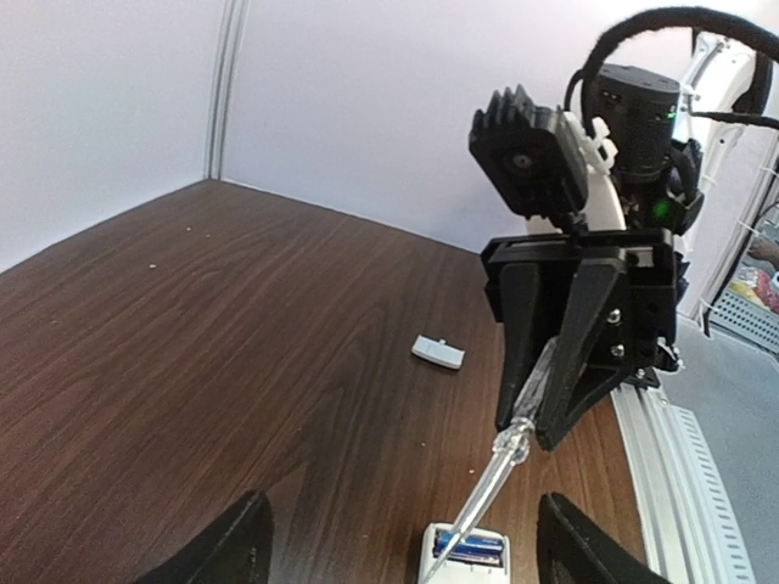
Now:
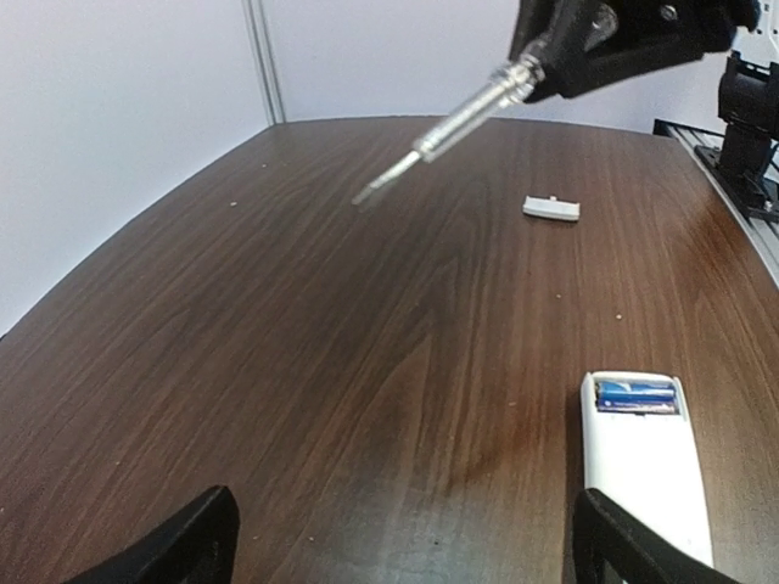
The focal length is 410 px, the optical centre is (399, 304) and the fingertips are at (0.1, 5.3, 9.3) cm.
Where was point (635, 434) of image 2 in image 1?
[461, 578]
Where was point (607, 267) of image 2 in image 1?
[473, 421]
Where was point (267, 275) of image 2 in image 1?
[172, 362]
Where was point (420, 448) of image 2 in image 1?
[285, 560]
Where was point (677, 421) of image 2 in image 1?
[498, 574]
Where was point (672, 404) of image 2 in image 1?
[498, 558]
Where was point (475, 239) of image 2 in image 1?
[362, 371]
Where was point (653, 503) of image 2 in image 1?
out of view
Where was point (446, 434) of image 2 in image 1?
[307, 553]
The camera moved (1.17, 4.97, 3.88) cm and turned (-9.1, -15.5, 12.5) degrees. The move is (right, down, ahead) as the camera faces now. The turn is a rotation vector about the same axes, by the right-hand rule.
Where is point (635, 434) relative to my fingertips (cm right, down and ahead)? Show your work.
In image 1: (461, 578)
Lens distortion: too large to triangulate
Depth ≈ 15.5 cm
Right of the camera ≈ 10.5 cm
Down from the camera ≈ 5.8 cm
Offset = (right, down, depth) − fingertips = (10.5, 5.8, 15.5) − (0.1, 5.3, 9.3) = (10.4, 0.5, 6.2) cm
Between the fingers? no
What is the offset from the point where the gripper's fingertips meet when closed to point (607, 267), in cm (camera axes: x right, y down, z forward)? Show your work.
In image 1: (473, 421)
Lens distortion: too large to triangulate
Depth ≈ 27.3 cm
Right of the camera ≈ 15.2 cm
Down from the camera ≈ -2.7 cm
Offset = (right, down, depth) − fingertips = (15.2, -2.7, 27.3) − (0.1, 5.3, 9.3) = (15.1, -8.0, 18.0) cm
Between the fingers? no
